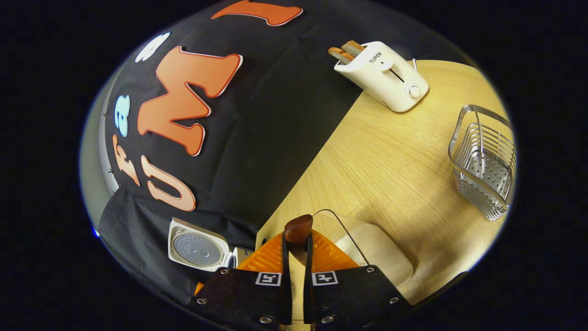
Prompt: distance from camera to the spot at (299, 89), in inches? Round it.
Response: I'd estimate 15 inches.

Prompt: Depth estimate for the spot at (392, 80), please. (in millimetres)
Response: Estimated at 180 millimetres.

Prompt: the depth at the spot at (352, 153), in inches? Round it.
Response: Around 14 inches.

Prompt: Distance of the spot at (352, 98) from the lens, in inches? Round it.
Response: The depth is 17 inches.

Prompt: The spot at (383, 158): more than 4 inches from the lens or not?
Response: yep

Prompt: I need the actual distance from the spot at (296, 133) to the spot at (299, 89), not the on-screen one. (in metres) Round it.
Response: Roughly 0.16 metres.

